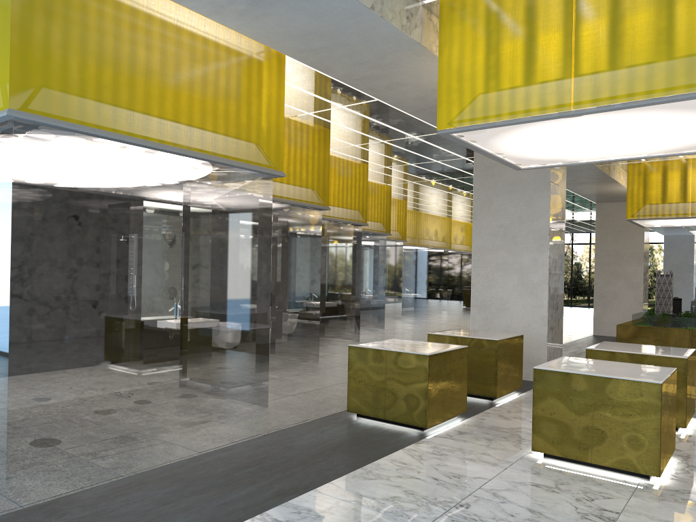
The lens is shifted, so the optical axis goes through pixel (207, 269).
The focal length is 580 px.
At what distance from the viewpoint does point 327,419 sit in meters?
8.99

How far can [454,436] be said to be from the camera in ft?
26.9

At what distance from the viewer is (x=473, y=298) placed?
1365 cm

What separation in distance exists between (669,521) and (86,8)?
807 centimetres

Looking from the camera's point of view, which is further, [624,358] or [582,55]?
[624,358]

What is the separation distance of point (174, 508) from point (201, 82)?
5.65m

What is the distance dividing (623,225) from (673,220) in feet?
17.8

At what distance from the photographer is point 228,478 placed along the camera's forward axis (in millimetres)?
6360

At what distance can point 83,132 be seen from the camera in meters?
6.85

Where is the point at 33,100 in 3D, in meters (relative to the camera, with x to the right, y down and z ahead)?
(-1.90, -1.86, 6.37)

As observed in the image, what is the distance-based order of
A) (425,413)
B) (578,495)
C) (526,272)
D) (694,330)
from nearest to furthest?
1. (578,495)
2. (425,413)
3. (526,272)
4. (694,330)

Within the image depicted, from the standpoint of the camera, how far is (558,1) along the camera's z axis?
664 centimetres

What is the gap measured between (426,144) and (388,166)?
11.7 feet

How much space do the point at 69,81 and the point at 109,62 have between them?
25.9 inches

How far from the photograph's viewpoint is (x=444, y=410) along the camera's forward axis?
8.68m

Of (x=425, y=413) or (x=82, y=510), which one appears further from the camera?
(x=425, y=413)

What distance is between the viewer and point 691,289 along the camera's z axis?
38.8 metres

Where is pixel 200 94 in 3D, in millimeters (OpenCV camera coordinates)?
(-79, -2498, 8247)

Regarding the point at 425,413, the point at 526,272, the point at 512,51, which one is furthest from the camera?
the point at 526,272

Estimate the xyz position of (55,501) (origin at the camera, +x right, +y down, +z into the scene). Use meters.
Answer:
(-1.48, 2.24, 5.62)

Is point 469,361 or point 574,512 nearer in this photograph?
point 574,512

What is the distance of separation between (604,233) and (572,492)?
21.4 meters

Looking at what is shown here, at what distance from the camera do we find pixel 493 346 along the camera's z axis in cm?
1045
